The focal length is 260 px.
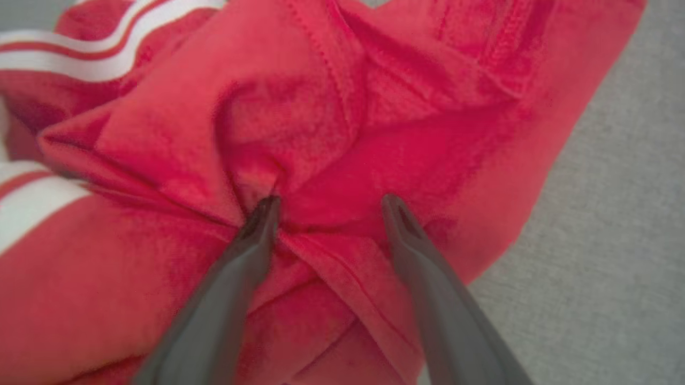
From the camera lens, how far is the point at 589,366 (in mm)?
98

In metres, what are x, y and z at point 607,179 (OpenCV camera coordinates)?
(0.104, -0.002, 0.097)

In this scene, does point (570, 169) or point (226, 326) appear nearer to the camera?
point (226, 326)

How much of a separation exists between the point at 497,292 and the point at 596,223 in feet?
0.155

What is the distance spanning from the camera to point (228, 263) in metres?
0.071

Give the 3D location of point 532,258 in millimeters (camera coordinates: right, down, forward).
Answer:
(74, 29, 99)

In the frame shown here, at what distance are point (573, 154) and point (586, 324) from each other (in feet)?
0.223

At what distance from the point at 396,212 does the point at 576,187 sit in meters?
0.073

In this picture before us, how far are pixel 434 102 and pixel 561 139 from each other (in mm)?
50

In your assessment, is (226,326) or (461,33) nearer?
(226,326)

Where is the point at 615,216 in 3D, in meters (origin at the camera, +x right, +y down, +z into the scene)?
(0.108, 0.013, 0.096)

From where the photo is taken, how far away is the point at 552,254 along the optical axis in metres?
0.098

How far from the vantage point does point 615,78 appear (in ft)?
0.317

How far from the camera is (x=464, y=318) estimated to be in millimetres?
58

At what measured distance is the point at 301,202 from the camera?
0.333 ft

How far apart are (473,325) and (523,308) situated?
0.062 meters

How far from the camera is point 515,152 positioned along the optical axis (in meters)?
0.093

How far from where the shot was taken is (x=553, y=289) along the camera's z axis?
98 millimetres

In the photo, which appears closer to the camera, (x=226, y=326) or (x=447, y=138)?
(x=226, y=326)

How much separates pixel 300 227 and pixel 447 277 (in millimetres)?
55

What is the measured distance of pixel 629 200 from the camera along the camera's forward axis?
3.78 inches
